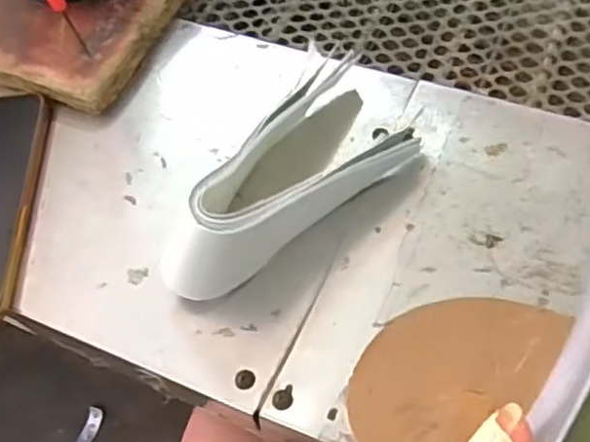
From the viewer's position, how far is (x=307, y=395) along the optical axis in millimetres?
347

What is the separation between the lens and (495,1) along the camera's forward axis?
0.508m

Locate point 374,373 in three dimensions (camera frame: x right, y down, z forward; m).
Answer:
(0.041, 0.078, 0.350)

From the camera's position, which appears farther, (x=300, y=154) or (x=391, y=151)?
(x=300, y=154)

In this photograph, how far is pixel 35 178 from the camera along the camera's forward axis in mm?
435

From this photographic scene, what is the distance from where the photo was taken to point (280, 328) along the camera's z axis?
36.8 centimetres

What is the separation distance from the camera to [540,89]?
1.496ft

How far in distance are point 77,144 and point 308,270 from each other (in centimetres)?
18.1

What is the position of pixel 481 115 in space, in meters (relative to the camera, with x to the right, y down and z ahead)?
(0.115, -0.065, 0.423)

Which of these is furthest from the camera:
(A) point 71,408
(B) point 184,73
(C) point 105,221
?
(A) point 71,408

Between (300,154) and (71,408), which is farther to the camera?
(71,408)

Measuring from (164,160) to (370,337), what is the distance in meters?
0.173

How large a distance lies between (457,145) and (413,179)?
0.117 feet

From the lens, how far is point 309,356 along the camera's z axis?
0.358 metres

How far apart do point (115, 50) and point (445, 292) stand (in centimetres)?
26.8

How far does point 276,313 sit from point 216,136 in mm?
132

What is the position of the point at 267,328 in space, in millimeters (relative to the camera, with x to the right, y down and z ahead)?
(-15, 58, 369)

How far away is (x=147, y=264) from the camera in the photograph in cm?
39.8

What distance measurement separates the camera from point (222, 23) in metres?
0.514

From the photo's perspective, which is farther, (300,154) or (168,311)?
(300,154)

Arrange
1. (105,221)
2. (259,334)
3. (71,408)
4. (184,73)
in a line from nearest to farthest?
(259,334) → (105,221) → (184,73) → (71,408)

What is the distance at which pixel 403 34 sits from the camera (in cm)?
49.5

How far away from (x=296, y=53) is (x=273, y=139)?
80 millimetres
